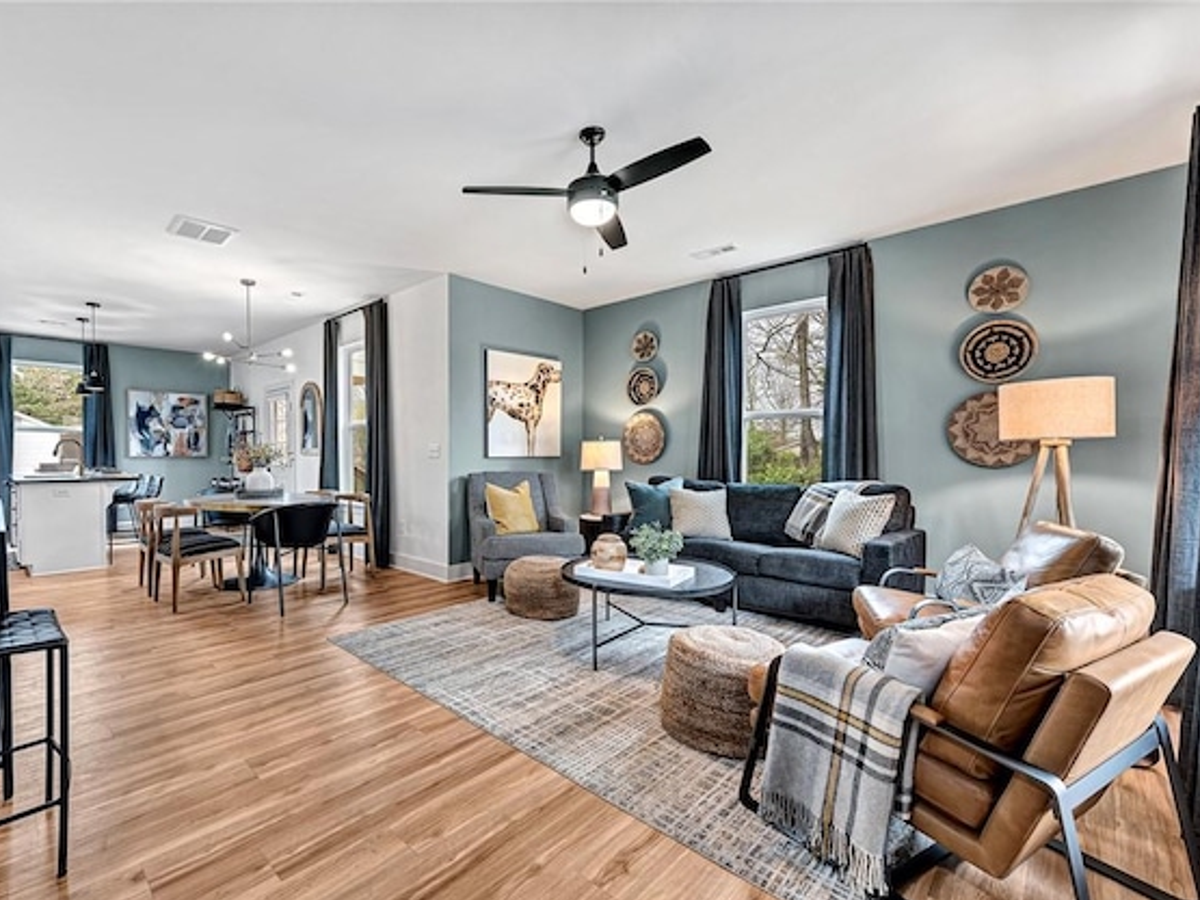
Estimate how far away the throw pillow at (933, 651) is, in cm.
149.9
